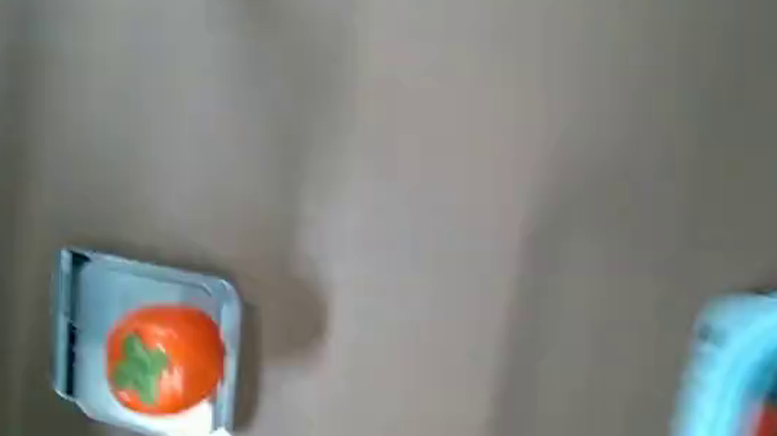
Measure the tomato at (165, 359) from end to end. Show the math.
Real size ≈ 8.0 cm
Edges: (107, 359), (223, 359)
Size in the image = 223 - 107 = 116 px
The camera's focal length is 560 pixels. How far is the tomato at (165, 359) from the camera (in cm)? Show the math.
Distance from the camera = focal length × real size / size in the image = 560 × 8.0 / 116 = 38.6 cm
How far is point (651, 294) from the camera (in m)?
0.365
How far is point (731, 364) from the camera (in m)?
0.259
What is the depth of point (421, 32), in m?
0.398
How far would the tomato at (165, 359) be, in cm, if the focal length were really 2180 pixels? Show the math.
Distance from the camera = focal length × real size / size in the image = 2180 × 8.0 / 116 = 150.3 cm
